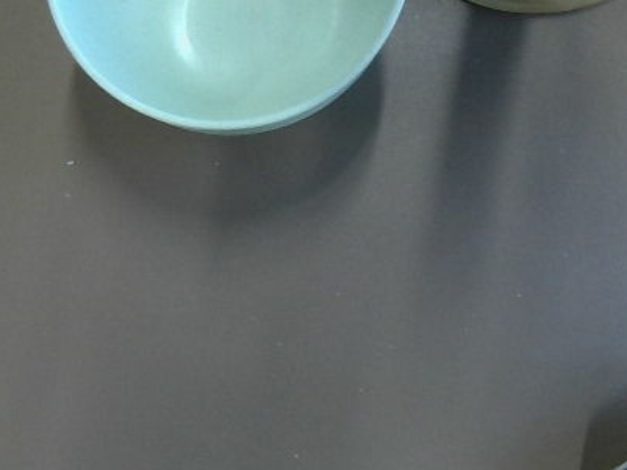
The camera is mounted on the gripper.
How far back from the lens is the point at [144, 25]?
Depth: 0.309 m.
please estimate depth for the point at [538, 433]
Maybe 0.289 m.
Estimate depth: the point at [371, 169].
Maybe 0.310 m.
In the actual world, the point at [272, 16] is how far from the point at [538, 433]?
Around 0.208 m, point to point.
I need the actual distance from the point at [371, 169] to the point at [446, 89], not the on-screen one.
Estimated: 0.047 m.
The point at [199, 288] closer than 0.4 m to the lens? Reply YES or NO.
YES.
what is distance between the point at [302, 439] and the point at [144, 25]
Approximately 0.185 m.
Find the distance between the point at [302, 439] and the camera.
0.295 m.
